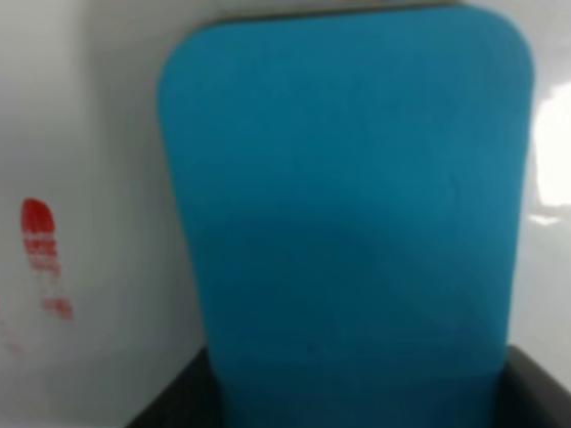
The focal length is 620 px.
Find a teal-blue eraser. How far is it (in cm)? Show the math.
Location: (348, 225)
Edge pixels: (189, 248), (516, 248)
Apparent span = 516 − 189 = 327 px
Real span ≈ 4.9 cm
Distance from the camera = focal length × real span ÷ apparent span = 620 × 4.9 ÷ 327 = 9.3 cm
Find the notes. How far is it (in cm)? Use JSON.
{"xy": [40, 257], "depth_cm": 11.1}
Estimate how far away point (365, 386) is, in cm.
10.4
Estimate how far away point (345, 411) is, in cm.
10.6
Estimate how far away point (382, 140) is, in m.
0.09
